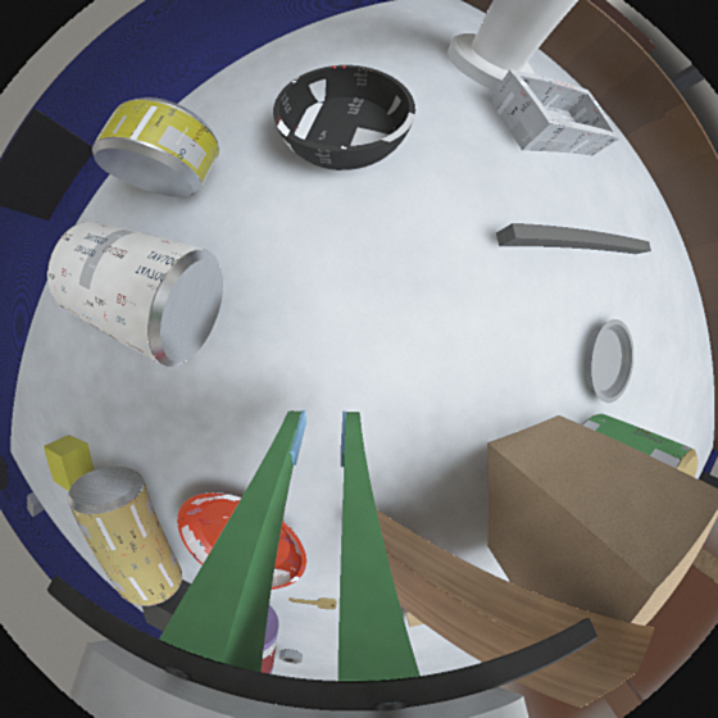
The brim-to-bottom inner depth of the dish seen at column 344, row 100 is 3 centimeters.
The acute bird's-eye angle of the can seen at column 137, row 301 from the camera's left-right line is 21°.
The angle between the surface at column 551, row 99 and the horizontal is 90°.
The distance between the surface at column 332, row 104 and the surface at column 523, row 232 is 16 centimeters.
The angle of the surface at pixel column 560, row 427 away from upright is 0°.
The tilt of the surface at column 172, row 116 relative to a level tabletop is 47°.
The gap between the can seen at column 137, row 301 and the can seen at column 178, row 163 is 3 centimeters.
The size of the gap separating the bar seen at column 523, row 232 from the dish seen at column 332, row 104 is 9 centimeters.
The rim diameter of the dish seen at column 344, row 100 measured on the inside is 8 centimeters.
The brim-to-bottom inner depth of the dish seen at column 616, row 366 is 1 centimeter.
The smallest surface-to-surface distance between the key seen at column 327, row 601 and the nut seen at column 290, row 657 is 14 centimeters.
